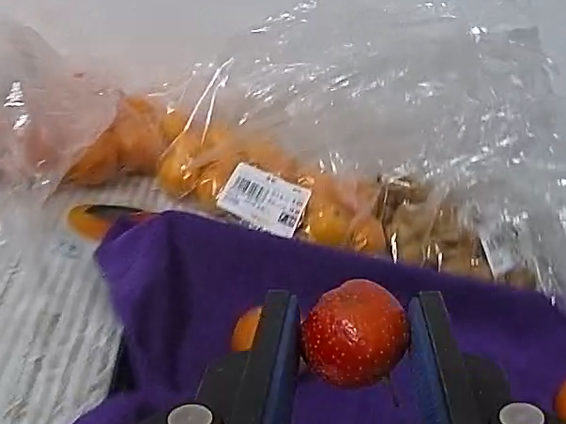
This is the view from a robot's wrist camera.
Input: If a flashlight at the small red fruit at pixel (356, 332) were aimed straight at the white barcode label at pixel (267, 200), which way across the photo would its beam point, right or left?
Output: left
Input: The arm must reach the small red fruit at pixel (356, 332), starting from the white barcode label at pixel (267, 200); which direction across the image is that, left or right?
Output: right
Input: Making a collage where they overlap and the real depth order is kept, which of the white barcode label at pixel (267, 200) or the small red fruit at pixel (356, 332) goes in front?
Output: the small red fruit
